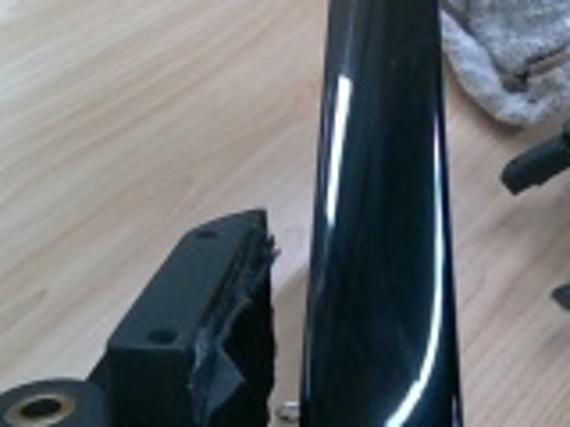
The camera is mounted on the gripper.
Question: Not the pixel distance, the real one: how far is the surface at 301,240 from the surface at 486,115? Roughly is fine.
Answer: Roughly 160 millimeters

Question: What's the distance from my viewpoint to the surface at 90,186? Roughly is fine.
Answer: Roughly 422 millimeters

Question: What's the 3D distance the surface at 154,33 to the surface at 23,55? Roughly is fine.
Answer: Roughly 76 millimeters

Question: does the surface at 301,240 sit further than 200 millimeters away from the lens
Return a boolean.
Answer: True

Question: So how far is the surface at 90,186 from the surface at 105,186? Roughly is fine.
Answer: Roughly 7 millimeters

